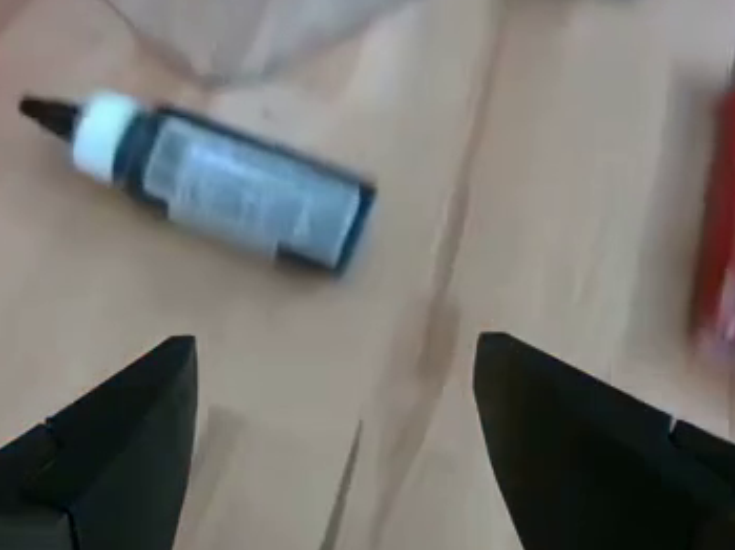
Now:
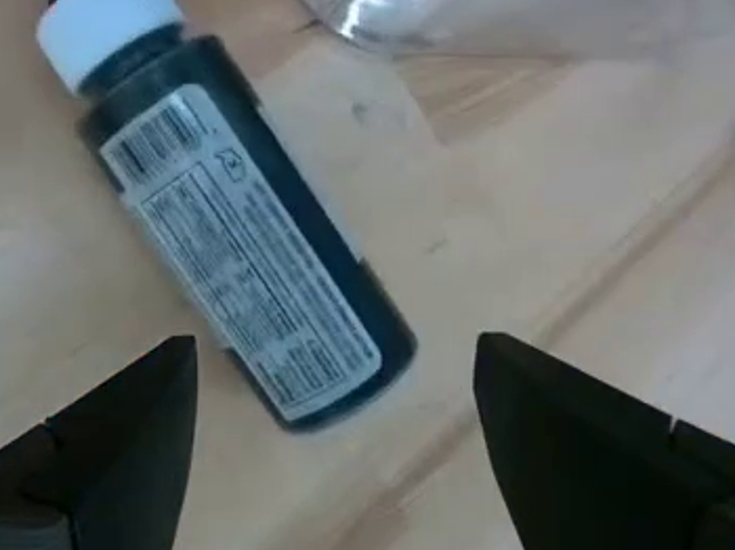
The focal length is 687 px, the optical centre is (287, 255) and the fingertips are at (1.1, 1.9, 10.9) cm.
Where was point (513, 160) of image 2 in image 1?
[377, 93]
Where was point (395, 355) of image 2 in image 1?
[365, 190]
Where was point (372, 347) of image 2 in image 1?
[350, 194]
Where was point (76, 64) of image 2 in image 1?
[103, 162]
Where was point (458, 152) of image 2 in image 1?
[340, 103]
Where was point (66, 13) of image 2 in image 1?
[83, 138]
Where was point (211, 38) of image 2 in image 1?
[163, 104]
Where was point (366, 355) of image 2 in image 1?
[348, 200]
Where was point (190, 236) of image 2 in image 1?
[216, 199]
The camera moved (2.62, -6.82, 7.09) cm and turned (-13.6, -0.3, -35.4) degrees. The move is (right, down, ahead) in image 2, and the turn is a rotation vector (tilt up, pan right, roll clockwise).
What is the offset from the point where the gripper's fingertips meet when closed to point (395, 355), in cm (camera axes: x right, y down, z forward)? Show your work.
In image 1: (365, 190)
Lens distortion: small
With the camera's turn undone = (365, 190) rotated by (13.6, 0.3, 35.4) degrees = (446, 92)
Shift in y = 92 - 355 = -263 px
Pixels from centre = 92 - 255 = -163 px
Depth = (focal length * move down - pixels from centre * move ahead) / shift = (687 * (-6.82) - (-163) * 7.09) / (-263) = (-4685.34 - (-1155.67)) / (-263) = -3529.67 / (-263) = 13.4 cm
Right of the camera = (x - centre x) * depth / focal length = (395 - 287) * 13.4 / 687 = 2.1 cm
Down from the camera = (y - centre y) * depth / focal length = (355 - 255) * 13.4 / 687 = 2.0 cm
From the fingertips = (right, down, depth) - fingertips = (2.1, 2.0, 13.4) - (1.1, 1.9, 10.9) = (1.0, 0.1, 2.5) cm
Would the fingertips close on that exact spot? no
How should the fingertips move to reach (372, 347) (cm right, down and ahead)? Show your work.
In image 1: (350, 194)
Lens distortion: small
With the camera's turn undone = (350, 194) rotated by (13.6, 0.3, 35.4) degrees = (431, 86)
Shift in y = 86 - 347 = -261 px
Pixels from centre = 86 - 255 = -169 px
Depth = (focal length * move down - pixels from centre * move ahead) / shift = (687 * (-6.82) - (-169) * 7.09) / (-261) = (-4685.34 - (-1198.21)) / (-261) = -3487.13 / (-261) = 13.4 cm
Right of the camera = (x - centre x) * depth / focal length = (372 - 287) * 13.4 / 687 = 1.7 cm
Down from the camera = (y - centre y) * depth / focal length = (347 - 255) * 13.4 / 687 = 1.8 cm
From the fingertips = (right, down, depth) - fingertips = (1.7, 1.8, 13.4) - (1.1, 1.9, 10.9) = (0.6, -0.1, 2.5) cm
Would the fingertips close on that exact spot? no
